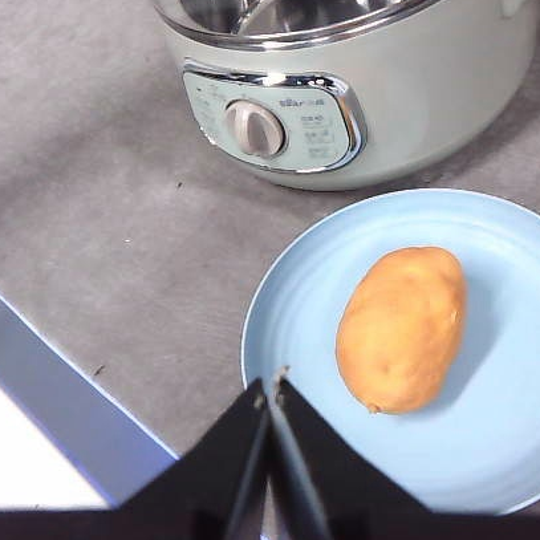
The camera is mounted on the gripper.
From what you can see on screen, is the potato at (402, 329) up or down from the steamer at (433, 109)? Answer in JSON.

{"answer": "down"}

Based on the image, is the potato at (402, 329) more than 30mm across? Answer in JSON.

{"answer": true}

